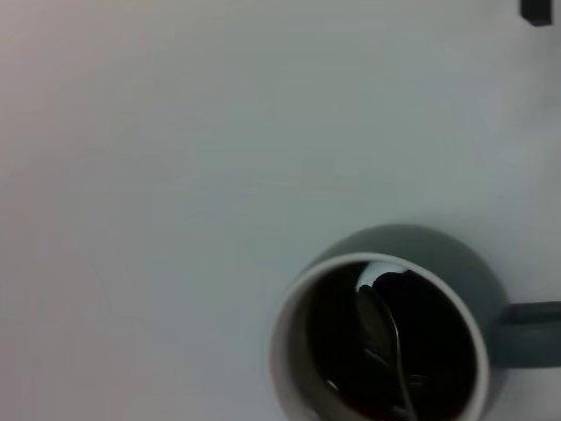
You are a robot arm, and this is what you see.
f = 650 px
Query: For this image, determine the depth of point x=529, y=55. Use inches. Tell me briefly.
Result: The range from the camera to point x=529, y=55 is 11.3 in.
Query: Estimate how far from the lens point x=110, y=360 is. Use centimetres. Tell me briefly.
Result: The estimated depth of point x=110, y=360 from the camera is 36.5 cm.
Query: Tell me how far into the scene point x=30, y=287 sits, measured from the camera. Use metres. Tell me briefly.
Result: The distance between the lens and point x=30, y=287 is 0.384 m.
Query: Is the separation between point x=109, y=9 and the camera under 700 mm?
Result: Yes
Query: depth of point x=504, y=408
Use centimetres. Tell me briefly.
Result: Point x=504, y=408 has a depth from the camera of 29.2 cm.
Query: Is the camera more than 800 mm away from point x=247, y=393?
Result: No
